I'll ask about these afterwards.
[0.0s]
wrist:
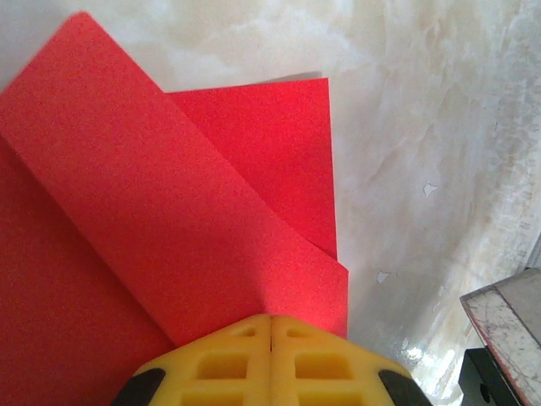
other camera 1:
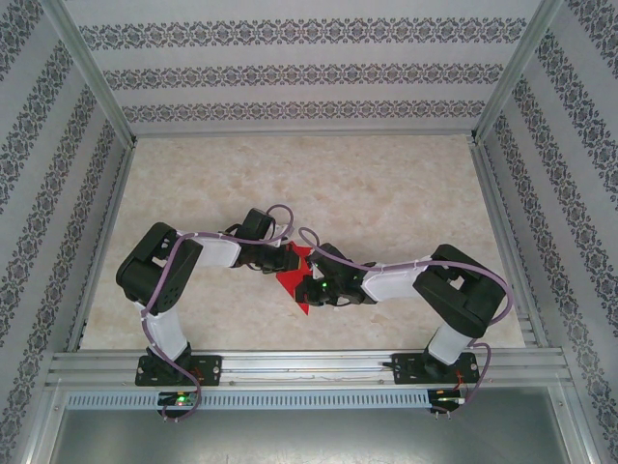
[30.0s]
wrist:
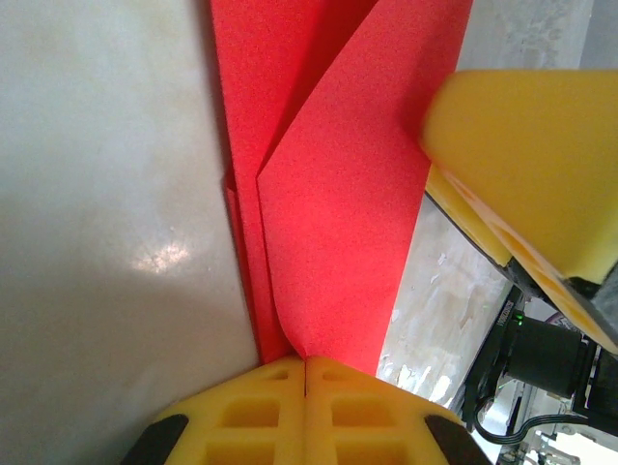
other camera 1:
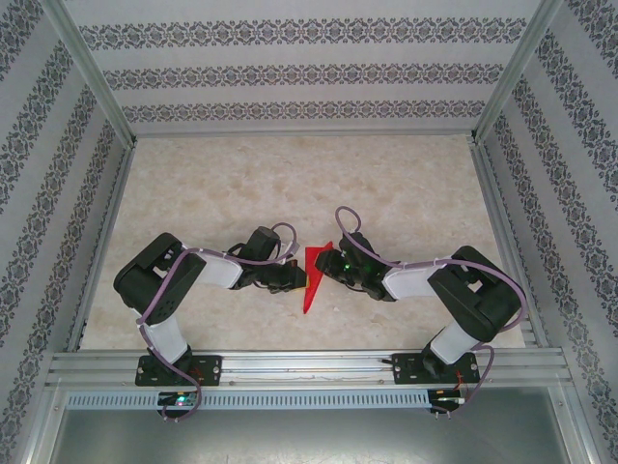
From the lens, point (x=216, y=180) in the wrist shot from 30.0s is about 6.5 cm away.
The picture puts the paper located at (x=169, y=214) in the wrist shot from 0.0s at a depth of 6.8 cm.
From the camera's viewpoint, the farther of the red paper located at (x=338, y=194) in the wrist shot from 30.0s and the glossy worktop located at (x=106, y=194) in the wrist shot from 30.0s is the red paper.
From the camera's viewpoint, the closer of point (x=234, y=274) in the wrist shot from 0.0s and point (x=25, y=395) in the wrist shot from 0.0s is point (x=25, y=395) in the wrist shot from 0.0s.
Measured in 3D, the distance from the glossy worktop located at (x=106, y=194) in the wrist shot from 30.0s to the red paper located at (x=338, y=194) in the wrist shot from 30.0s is 4.7 cm.
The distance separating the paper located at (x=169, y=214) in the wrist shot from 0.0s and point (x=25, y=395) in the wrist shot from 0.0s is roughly 3.9 cm.
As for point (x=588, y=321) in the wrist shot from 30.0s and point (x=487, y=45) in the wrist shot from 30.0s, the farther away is point (x=487, y=45) in the wrist shot from 30.0s.
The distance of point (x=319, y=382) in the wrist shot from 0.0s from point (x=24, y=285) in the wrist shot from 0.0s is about 5.2 cm.
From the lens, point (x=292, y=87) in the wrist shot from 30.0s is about 6.9 cm away.
